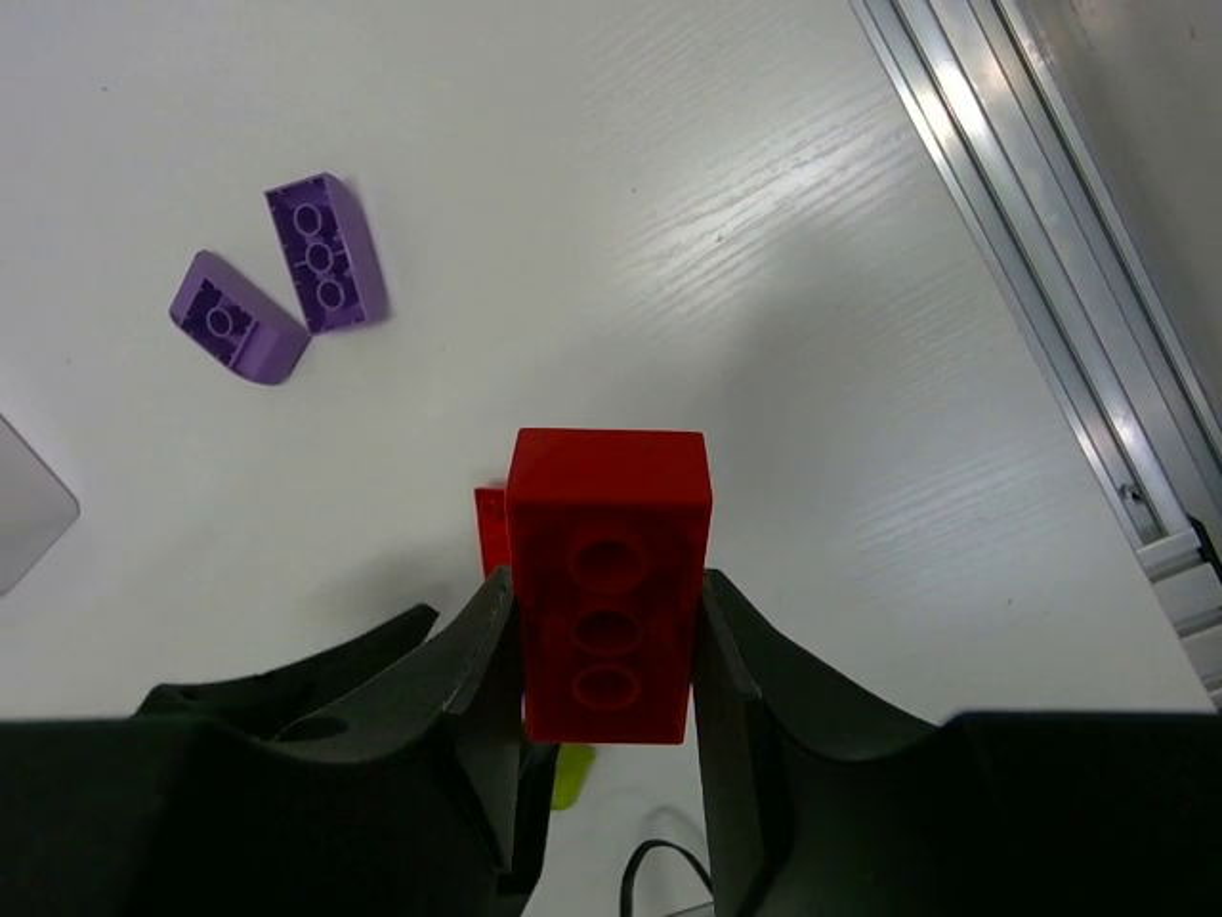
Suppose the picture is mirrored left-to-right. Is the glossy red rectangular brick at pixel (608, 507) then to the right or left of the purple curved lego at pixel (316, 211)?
Left
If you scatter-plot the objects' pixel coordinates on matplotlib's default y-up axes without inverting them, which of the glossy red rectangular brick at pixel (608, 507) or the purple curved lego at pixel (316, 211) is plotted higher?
The glossy red rectangular brick
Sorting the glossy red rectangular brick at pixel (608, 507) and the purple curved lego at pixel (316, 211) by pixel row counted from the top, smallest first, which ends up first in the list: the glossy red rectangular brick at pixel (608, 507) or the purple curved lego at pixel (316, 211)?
The purple curved lego
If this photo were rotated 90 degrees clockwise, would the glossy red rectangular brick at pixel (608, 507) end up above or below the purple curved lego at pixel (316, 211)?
Below
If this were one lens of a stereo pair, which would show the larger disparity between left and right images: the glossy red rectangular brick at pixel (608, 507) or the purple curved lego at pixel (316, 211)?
The glossy red rectangular brick
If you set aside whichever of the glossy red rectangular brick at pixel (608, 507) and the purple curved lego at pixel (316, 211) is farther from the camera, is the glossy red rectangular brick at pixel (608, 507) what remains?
Yes
